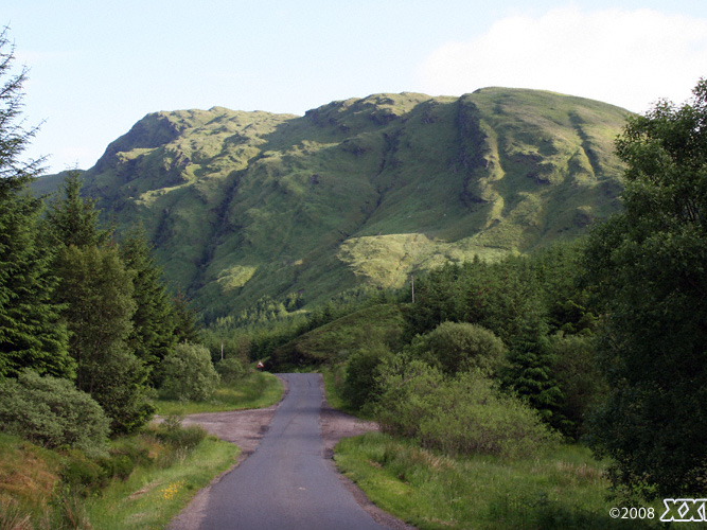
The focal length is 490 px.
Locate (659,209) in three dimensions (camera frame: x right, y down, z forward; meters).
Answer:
(7.25, -1.31, 11.60)

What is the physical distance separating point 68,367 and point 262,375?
55.4 meters

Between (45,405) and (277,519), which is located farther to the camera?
(45,405)

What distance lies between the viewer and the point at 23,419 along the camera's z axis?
1707cm

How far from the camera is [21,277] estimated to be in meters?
19.7

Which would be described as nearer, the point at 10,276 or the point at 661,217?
the point at 661,217

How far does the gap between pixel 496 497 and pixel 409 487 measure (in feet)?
11.2

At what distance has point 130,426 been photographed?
91.0 ft

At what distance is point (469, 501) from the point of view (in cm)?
1424

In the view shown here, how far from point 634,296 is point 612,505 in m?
7.33

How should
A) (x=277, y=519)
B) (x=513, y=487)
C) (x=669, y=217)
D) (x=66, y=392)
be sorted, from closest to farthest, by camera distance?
(x=669, y=217)
(x=277, y=519)
(x=513, y=487)
(x=66, y=392)

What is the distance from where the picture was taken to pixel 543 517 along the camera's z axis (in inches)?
475

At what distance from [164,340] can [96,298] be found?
22.4m

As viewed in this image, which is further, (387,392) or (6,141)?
(387,392)

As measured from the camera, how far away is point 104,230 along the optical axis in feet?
99.6

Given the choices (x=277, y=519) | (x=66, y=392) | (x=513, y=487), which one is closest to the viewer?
(x=277, y=519)

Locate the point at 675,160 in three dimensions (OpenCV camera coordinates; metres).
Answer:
(8.40, -2.72, 12.78)

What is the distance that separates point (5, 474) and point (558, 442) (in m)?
25.1

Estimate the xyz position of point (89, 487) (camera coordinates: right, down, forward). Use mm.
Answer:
(-8532, 7190, 16138)

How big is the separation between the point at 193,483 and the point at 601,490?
1439 centimetres

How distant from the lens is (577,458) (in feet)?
85.7

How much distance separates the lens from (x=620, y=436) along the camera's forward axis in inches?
456

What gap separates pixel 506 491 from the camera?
577 inches
